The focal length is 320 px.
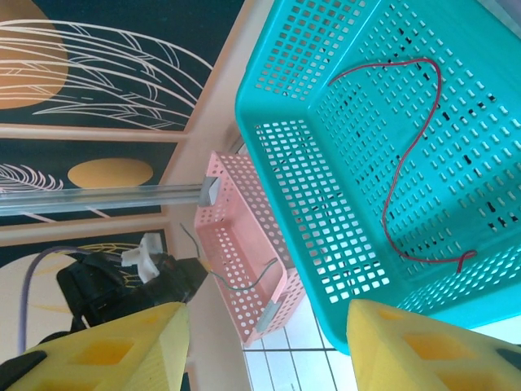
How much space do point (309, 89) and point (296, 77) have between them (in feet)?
0.10

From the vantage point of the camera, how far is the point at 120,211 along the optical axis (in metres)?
0.81

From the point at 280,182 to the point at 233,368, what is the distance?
57.8cm

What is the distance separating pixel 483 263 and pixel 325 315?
14.6cm

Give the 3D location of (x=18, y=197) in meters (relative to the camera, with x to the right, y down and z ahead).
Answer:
(-0.531, -0.003, 0.698)

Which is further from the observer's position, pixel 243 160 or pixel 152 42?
pixel 243 160

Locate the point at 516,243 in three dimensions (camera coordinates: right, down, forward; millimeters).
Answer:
(205, 35, 255)

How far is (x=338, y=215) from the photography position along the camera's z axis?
1.277 feet

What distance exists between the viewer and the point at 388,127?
0.36 m

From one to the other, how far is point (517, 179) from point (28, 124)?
25.14 inches

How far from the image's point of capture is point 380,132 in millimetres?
370

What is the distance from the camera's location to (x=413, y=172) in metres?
0.34

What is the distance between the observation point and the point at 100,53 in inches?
16.40

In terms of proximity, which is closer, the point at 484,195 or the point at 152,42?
the point at 484,195

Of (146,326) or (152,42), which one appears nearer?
(146,326)

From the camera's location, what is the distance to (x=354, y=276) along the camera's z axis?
35.0 cm

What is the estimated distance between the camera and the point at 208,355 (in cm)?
76.5
